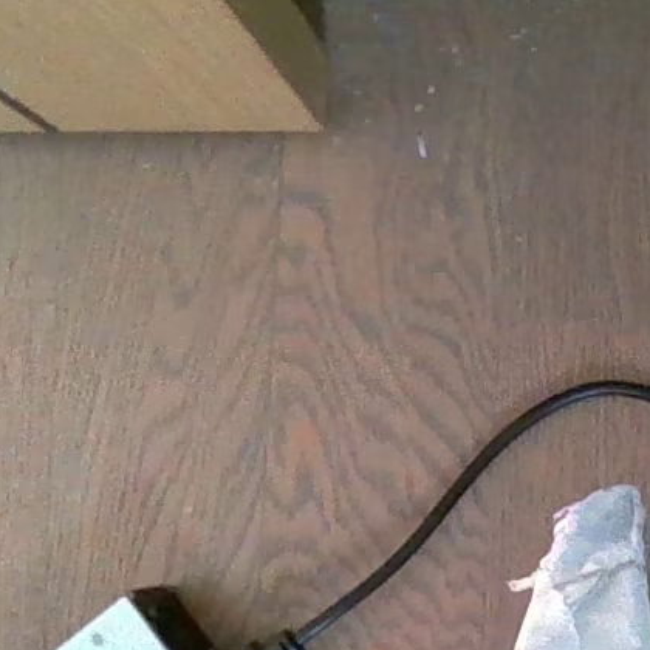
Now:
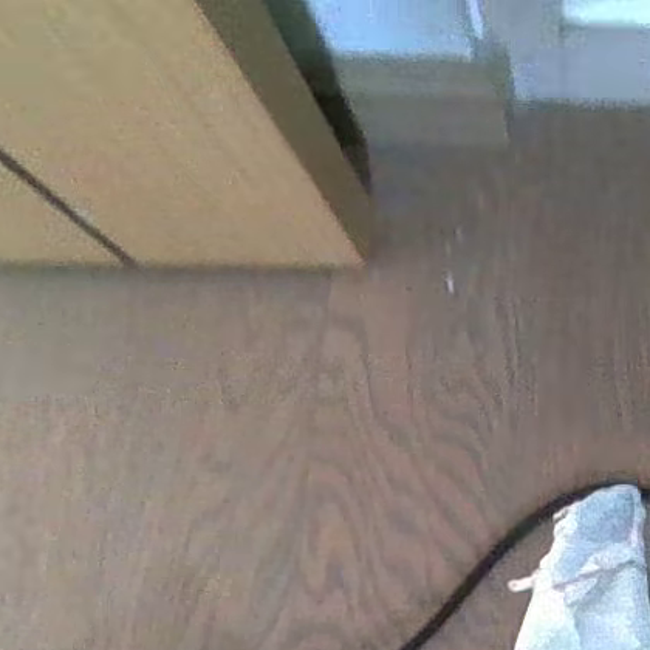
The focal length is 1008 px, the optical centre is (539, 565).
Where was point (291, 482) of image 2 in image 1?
[253, 383]
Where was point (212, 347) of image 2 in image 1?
[156, 229]
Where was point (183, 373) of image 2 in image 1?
[125, 260]
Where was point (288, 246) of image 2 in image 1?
[232, 109]
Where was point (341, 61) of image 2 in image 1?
out of view
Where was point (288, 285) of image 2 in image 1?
[238, 154]
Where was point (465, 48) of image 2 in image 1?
out of view
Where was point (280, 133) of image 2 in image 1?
out of view
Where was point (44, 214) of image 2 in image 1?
out of view
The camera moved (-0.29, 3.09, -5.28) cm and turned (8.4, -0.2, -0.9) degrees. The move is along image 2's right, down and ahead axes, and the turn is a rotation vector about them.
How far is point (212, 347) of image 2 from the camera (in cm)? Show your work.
In image 1: (156, 229)
Lens distortion: small
Corrected for the turn = (156, 229) rotated by (-8.4, 0.2, 0.9) degrees = (178, 381)
Parallax in x = 178 - 212 = -34 px
Pixels from centre = 178 - 539 = -361 px
Depth = (focal length × move right - pixels from centre × move ahead) / parallax = (1008 × (-0.29) - (-361) × (-5.28)) / (-34) = (-292.32 - 1906.08) / (-34) = -2198.4 / (-34) = 64.7 cm
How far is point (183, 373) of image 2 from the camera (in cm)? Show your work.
In image 1: (125, 260)
Lens distortion: small
Corrected for the turn = (125, 260) rotated by (-8.4, 0.2, 0.9) degrees = (146, 410)
Parallax in x = 146 - 183 = -37 px
Pixels from centre = 146 - 539 = -393 px
Depth = (focal length × move right - pixels from centre × move ahead) / parallax = (1008 × (-0.29) - (-393) × (-5.28)) / (-37) = (-292.32 - 2075.04) / (-37) = -2367.36 / (-37) = 64.0 cm
